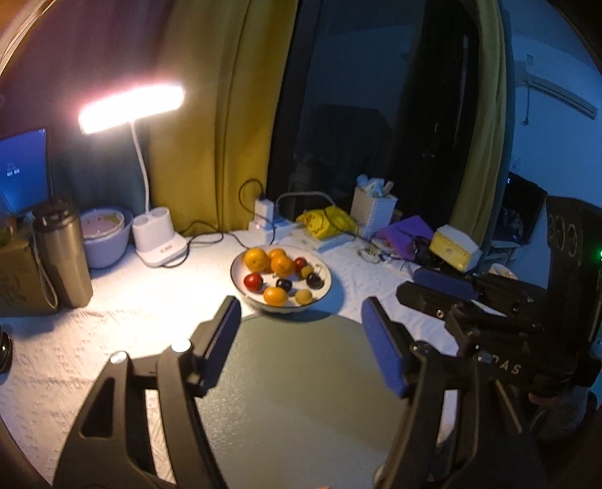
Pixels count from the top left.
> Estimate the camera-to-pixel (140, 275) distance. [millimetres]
~350 mm
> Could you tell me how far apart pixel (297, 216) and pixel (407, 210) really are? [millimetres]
~790 mm
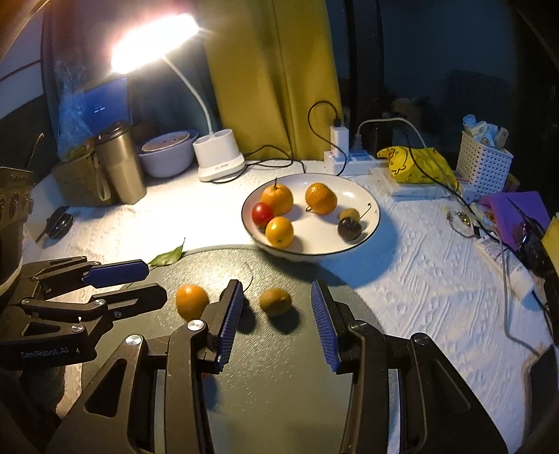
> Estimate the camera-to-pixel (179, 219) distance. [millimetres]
~323 mm
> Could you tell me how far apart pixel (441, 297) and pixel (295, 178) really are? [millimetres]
~268 mm
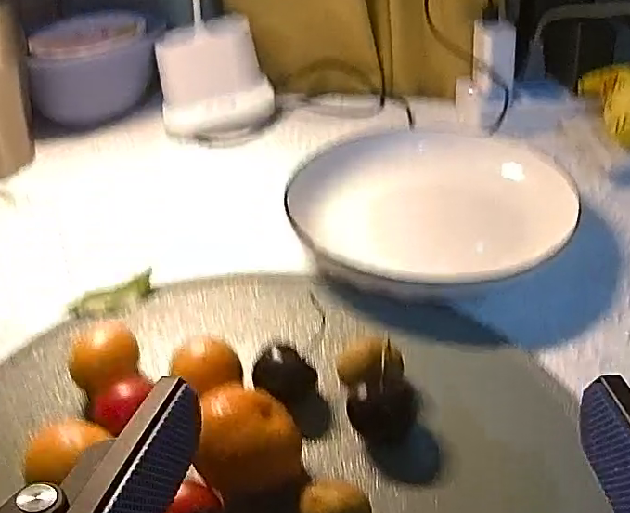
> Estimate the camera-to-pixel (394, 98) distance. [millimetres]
~529 mm
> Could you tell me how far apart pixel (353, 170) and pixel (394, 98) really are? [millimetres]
~175 mm
